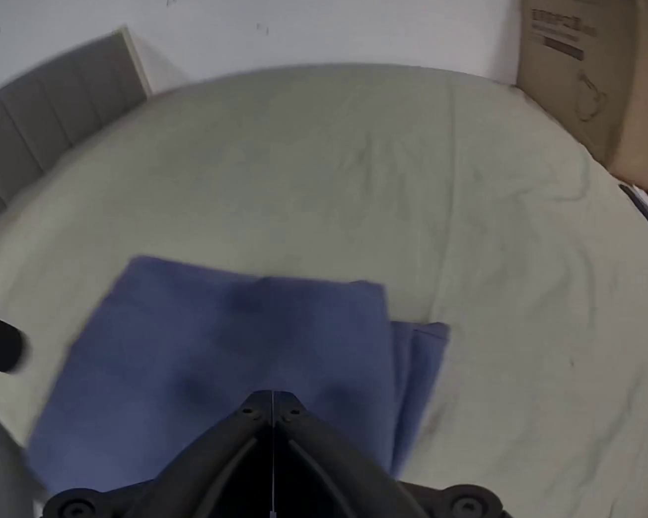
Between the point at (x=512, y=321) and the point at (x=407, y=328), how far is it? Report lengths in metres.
0.092 metres
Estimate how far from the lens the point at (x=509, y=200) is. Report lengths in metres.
0.286 metres
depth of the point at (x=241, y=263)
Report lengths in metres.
0.235 metres
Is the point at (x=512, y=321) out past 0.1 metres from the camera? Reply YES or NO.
YES
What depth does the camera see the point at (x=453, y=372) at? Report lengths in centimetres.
16.7 centimetres
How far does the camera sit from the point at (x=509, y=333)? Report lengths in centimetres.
18.3 centimetres
